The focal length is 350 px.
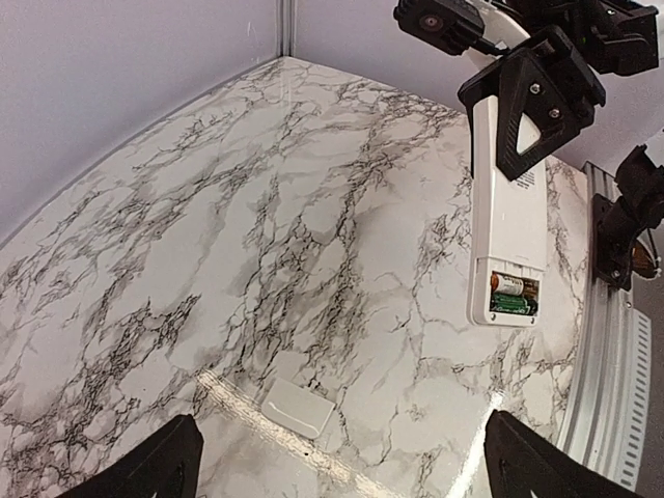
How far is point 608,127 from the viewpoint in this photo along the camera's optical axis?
0.497 meters

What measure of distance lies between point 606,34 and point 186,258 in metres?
0.463

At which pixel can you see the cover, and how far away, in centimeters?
(296, 408), 27.8 centimeters

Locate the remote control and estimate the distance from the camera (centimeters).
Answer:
[507, 222], 17.5 centimeters

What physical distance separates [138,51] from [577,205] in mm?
764

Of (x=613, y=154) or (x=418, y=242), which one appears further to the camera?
(x=613, y=154)

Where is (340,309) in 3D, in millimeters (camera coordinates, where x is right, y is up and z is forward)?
(2, -52, 339)

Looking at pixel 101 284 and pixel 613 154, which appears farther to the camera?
pixel 613 154

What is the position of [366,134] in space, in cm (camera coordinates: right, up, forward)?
(4.5, 19.2, 52.8)

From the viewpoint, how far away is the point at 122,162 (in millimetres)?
460

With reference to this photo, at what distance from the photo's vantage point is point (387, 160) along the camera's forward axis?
490 millimetres

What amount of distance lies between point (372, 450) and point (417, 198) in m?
0.309

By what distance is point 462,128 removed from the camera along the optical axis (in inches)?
22.54

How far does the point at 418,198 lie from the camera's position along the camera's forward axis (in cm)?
44.4

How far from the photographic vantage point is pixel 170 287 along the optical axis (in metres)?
0.338

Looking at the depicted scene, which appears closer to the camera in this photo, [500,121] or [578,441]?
[500,121]

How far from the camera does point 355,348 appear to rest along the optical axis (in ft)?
1.036

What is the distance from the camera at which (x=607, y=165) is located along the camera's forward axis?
544mm

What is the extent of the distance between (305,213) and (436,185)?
0.614ft
